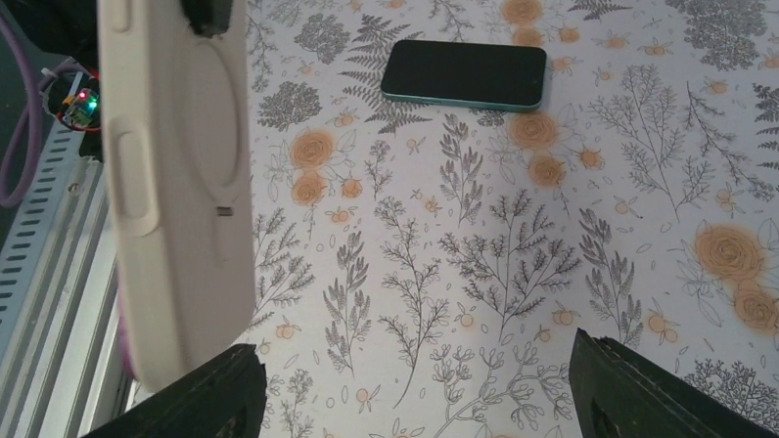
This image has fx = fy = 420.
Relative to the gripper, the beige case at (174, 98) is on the left.
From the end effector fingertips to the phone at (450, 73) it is 33.8 centimeters.
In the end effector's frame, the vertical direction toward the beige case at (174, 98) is up.
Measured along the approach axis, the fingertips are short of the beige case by 3.0 centimeters.
